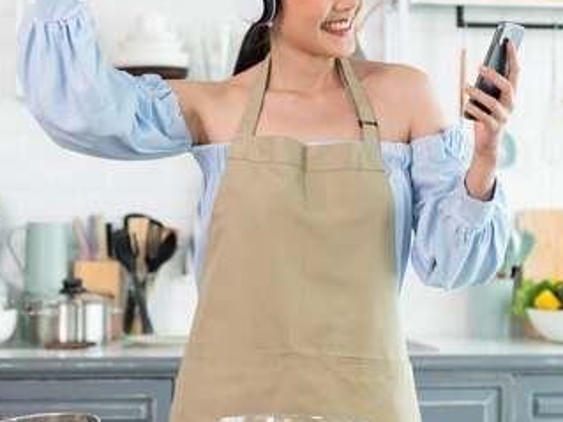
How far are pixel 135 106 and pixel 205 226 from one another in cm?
30

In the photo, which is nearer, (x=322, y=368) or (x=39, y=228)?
(x=322, y=368)

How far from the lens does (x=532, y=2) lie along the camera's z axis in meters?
5.34

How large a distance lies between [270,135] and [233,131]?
0.08 metres

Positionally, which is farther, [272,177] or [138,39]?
[138,39]

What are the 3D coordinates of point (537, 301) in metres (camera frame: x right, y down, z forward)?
(0.89, 0.31, 5.20)

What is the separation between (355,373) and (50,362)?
1869mm

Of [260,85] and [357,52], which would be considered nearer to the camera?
[260,85]

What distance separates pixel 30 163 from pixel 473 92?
3.06m

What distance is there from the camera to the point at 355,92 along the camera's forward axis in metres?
3.09

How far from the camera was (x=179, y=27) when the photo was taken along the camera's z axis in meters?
5.41

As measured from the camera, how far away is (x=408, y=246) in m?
3.08

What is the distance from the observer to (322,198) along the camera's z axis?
2980 mm

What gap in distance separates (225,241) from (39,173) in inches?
98.4

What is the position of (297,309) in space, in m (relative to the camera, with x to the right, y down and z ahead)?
(0.03, 0.19, 2.94)

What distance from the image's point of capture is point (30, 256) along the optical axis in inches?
205

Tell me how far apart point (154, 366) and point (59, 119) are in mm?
1958

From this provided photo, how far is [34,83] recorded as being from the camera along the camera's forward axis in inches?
108

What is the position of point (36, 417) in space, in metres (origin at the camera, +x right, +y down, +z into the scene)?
(-0.40, 0.34, 2.49)

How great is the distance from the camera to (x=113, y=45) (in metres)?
5.36

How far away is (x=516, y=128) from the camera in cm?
561
